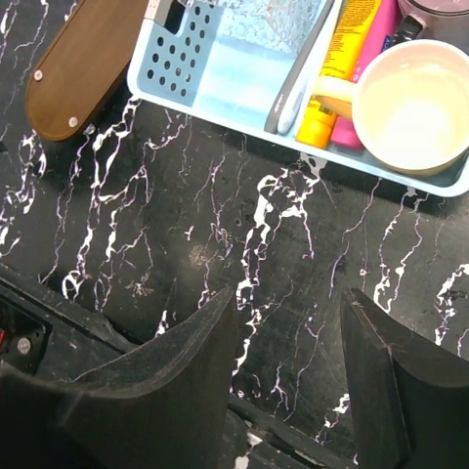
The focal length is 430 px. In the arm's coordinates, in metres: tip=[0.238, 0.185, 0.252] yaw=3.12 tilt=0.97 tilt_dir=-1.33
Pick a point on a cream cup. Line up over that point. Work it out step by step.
Cream cup: at (416, 106)
Where the gripper would land: (379, 270)
Offset right in the picture ≈ 0.043 m
Offset up in the picture ≈ 0.106 m
Picture right, in the arm's axes = (cos(yaw), sin(yaw)) = (cos(3.12), sin(3.12)) = (-1.000, 0.022)
Picture up, in the arm's axes = (-sin(yaw), cos(yaw)) = (-0.022, -1.000)
Move = offset right × picture right + offset up × picture up = 0.043 × (-1.000, 0.022) + 0.106 × (-0.022, -1.000) = (-0.045, -0.105) m
Target = tip + move = (0.238, 0.185) + (-0.045, -0.105) = (0.193, 0.080) m
Distance to move = √((-0.045)² + (-0.105)²) = 0.114 m
Already lined up (within 0.02 m)? 0.114 ≥ 0.02, so no
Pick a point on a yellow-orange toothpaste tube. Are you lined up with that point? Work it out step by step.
Yellow-orange toothpaste tube: at (339, 50)
Where the gripper would land: (379, 270)
Offset right in the picture ≈ -0.024 m
Offset up in the picture ≈ 0.189 m
Picture right, in the arm's axes = (cos(yaw), sin(yaw)) = (cos(3.12), sin(3.12)) = (-1.000, 0.022)
Picture up, in the arm's axes = (-sin(yaw), cos(yaw)) = (-0.022, -1.000)
Move = offset right × picture right + offset up × picture up = -0.024 × (-1.000, 0.022) + 0.189 × (-0.022, -1.000) = (0.020, -0.190) m
Target = tip + move = (0.238, 0.185) + (0.020, -0.190) = (0.258, -0.005) m
Distance to move = √(0.020² + (-0.190)²) = 0.191 m
Lined up (within 0.02 m)? 0.191 ≥ 0.02, so no
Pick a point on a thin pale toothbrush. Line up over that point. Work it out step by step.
Thin pale toothbrush: at (294, 105)
Where the gripper would land: (379, 270)
Offset right in the picture ≈ -0.070 m
Offset up in the picture ≈ 0.152 m
Picture right, in the arm's axes = (cos(yaw), sin(yaw)) = (cos(3.12), sin(3.12)) = (-1.000, 0.022)
Picture up, in the arm's axes = (-sin(yaw), cos(yaw)) = (-0.022, -1.000)
Move = offset right × picture right + offset up × picture up = -0.070 × (-1.000, 0.022) + 0.152 × (-0.022, -1.000) = (0.067, -0.154) m
Target = tip + move = (0.238, 0.185) + (0.067, -0.154) = (0.305, 0.031) m
Distance to move = √(0.067² + (-0.154)²) = 0.168 m
Already lined up (within 0.02 m)? 0.168 ≥ 0.02, so no
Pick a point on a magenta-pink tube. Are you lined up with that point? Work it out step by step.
Magenta-pink tube: at (373, 40)
Where the gripper would land: (379, 270)
Offset right in the picture ≈ 0.006 m
Offset up in the picture ≈ 0.187 m
Picture right, in the arm's axes = (cos(yaw), sin(yaw)) = (cos(3.12), sin(3.12)) = (-1.000, 0.022)
Picture up, in the arm's axes = (-sin(yaw), cos(yaw)) = (-0.022, -1.000)
Move = offset right × picture right + offset up × picture up = 0.006 × (-1.000, 0.022) + 0.187 × (-0.022, -1.000) = (-0.010, -0.187) m
Target = tip + move = (0.238, 0.185) + (-0.010, -0.187) = (0.228, -0.002) m
Distance to move = √((-0.010)² + (-0.187)²) = 0.187 m
Lined up (within 0.02 m)? 0.187 ≥ 0.02, so no
